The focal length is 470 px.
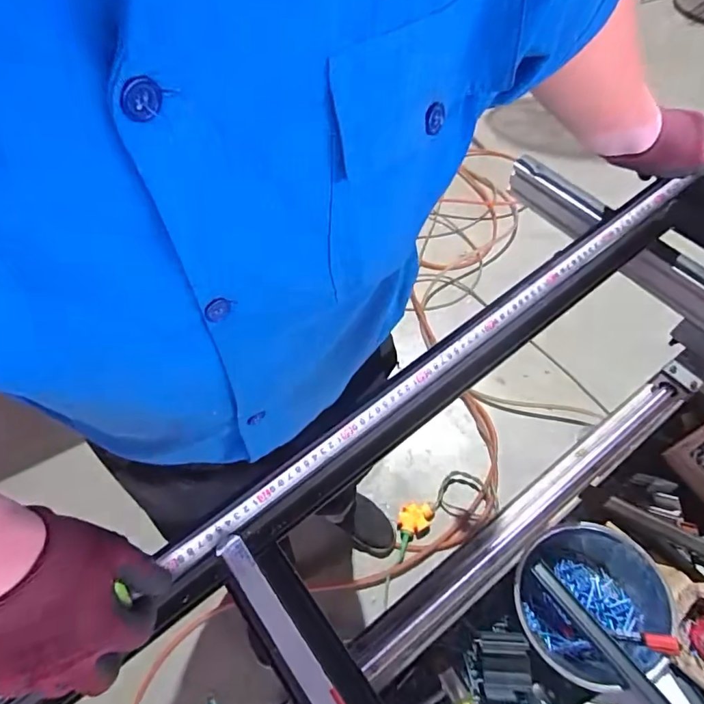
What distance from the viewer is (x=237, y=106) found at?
0.182 meters

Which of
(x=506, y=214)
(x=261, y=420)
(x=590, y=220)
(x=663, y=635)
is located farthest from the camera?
(x=506, y=214)

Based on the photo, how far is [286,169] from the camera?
0.698 ft

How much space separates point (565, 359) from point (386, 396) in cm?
120.8

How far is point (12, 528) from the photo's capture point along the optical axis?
296 millimetres

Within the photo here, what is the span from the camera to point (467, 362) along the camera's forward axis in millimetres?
558

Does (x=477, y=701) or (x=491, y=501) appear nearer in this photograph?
(x=477, y=701)

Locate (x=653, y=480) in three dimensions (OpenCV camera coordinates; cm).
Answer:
(51.6, 22.1, 80.5)

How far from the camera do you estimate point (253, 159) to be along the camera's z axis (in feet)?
0.665

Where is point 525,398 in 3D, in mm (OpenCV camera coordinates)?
(561, 152, 1522)

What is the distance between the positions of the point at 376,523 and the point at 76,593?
1114mm

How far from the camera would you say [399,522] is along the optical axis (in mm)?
1335

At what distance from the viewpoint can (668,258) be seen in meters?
0.677

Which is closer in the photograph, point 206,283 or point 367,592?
point 206,283

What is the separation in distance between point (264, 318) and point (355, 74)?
139 mm

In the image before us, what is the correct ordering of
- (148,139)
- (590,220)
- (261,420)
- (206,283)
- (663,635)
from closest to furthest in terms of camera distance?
(148,139)
(206,283)
(261,420)
(663,635)
(590,220)

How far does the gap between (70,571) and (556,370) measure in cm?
148.6

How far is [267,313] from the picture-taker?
0.281 meters

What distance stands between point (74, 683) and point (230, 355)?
0.270 m

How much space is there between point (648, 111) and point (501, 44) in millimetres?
370

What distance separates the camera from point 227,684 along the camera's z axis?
1129mm

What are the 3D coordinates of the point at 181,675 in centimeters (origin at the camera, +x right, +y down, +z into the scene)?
(-44.6, 84.6, 119.0)

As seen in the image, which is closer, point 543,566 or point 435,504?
point 543,566
